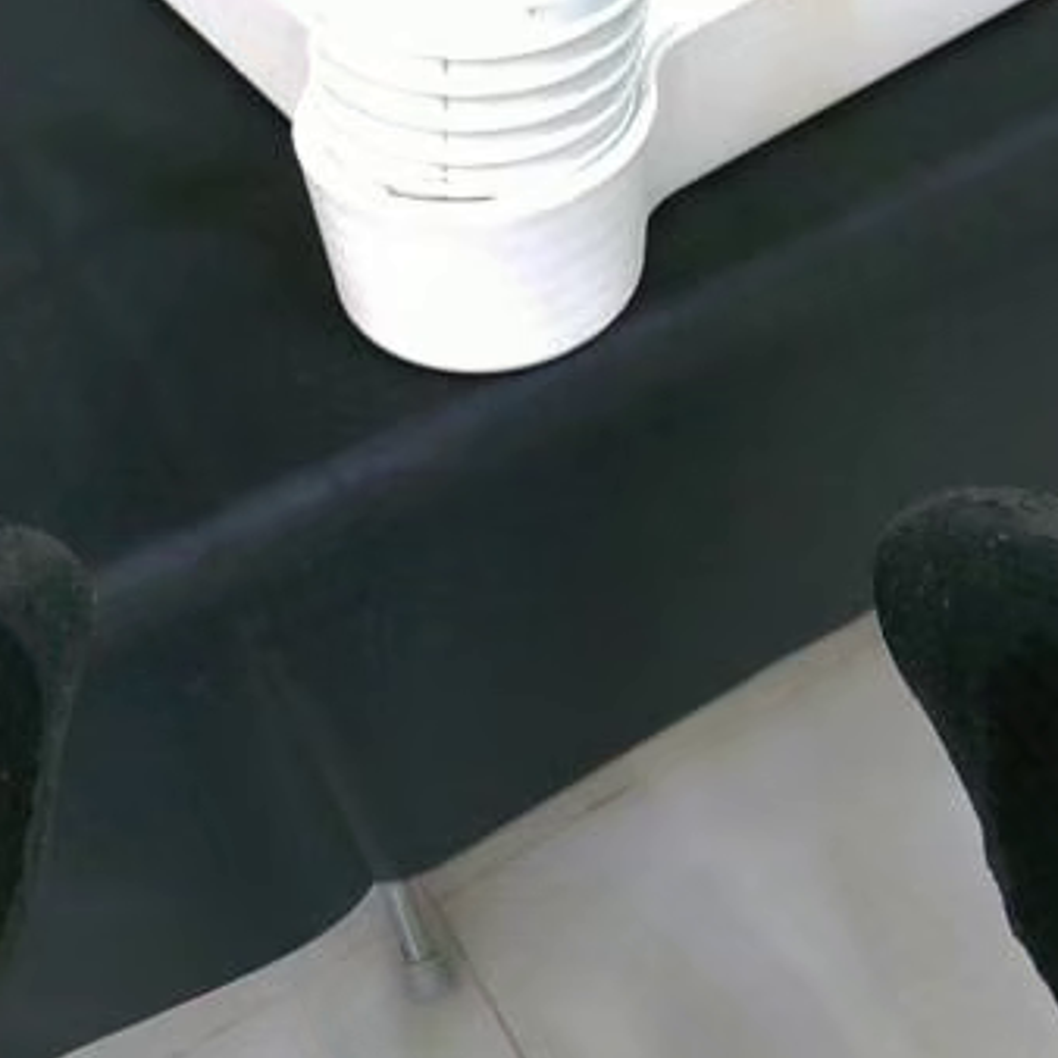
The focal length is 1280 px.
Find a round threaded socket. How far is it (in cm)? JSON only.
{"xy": [489, 214], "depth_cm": 20.8}
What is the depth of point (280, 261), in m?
0.270
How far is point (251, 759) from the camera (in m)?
0.254
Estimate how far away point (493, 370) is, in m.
0.237
